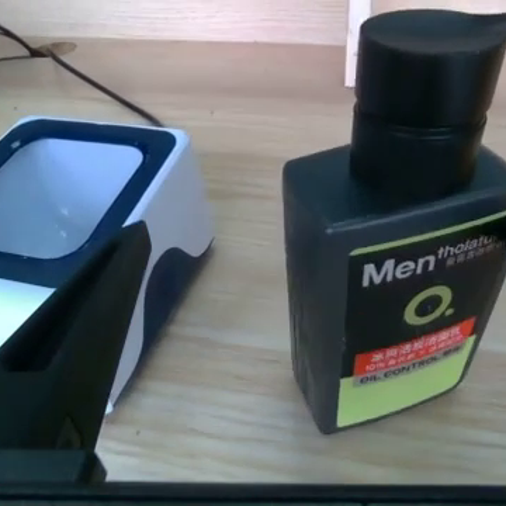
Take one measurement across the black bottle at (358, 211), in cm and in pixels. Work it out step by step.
Physical size ~ 5.4 cm
Opposite edges: (284, 202), (495, 230)
Size in pixels = sqrt((495 - 284)**2 + (230 - 202)**2) = 213 px
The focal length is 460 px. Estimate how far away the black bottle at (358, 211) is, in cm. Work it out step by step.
Distance = focal length * physical size / size in pixels = 460 * 5.4 / 213 = 11.7 cm
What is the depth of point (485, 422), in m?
0.172
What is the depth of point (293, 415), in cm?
17.7
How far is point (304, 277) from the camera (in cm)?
12.4
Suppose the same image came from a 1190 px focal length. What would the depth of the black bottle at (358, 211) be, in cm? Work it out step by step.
Distance = focal length * physical size / size in pixels = 1190 * 5.4 / 213 = 30.2 cm
